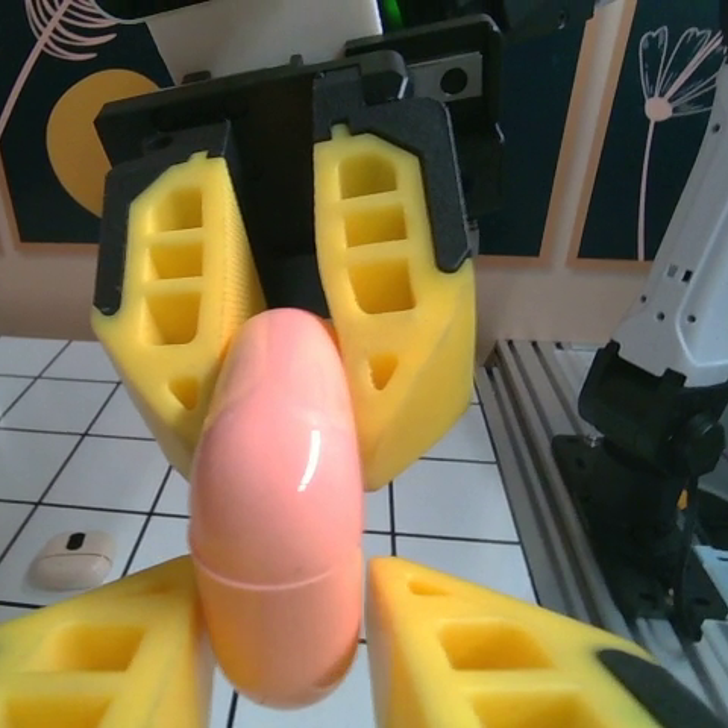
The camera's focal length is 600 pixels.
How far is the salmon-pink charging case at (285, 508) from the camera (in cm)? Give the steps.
Actual size ≈ 2.0 cm
Opposite edges: (190, 508), (361, 508)
Size in the image = 361 - 190 = 171 px
Depth = focal length * actual size / size in the image = 600 * 2.0 / 171 = 7.0 cm
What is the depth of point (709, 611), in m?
0.402
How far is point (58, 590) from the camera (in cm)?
43.3
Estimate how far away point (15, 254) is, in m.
0.800
